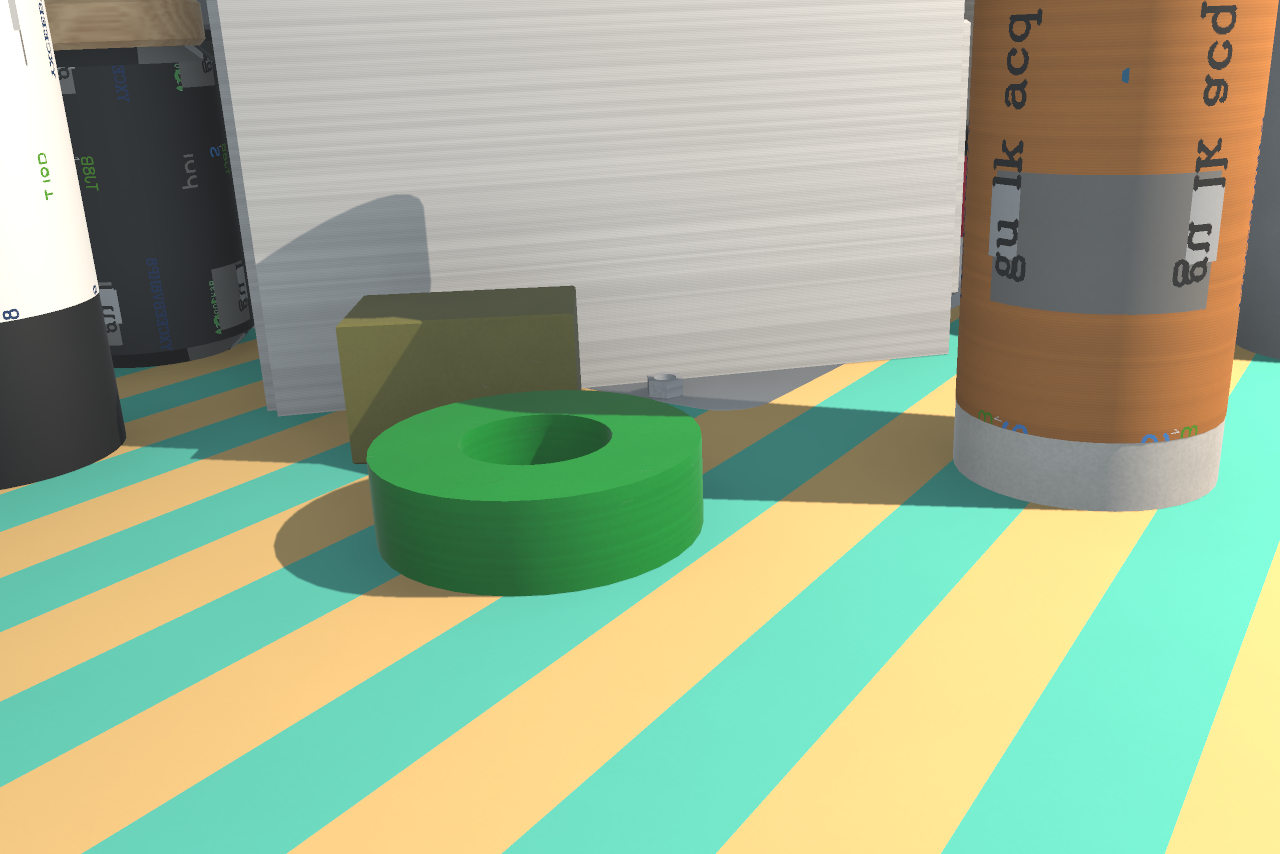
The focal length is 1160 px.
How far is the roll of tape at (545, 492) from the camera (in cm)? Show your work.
True size ≈ 6.5 cm
Edges: (372, 501), (702, 485)
Apparent size = √((702 - 372)² + (501 - 485)²) = 330 px
Distance from the camera = focal length × true size / apparent size = 1160 × 6.5 / 330 = 22.8 cm
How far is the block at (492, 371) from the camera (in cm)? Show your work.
True size ≈ 5.7 cm
Edges: (342, 380), (579, 366)
Apparent size = √((579 - 342)² + (380 - 366)²) = 237 px
Distance from the camera = focal length × true size / apparent size = 1160 × 5.7 / 237 = 27.9 cm
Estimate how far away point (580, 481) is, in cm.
21.7
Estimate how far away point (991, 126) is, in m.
0.24
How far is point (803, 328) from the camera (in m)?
0.35
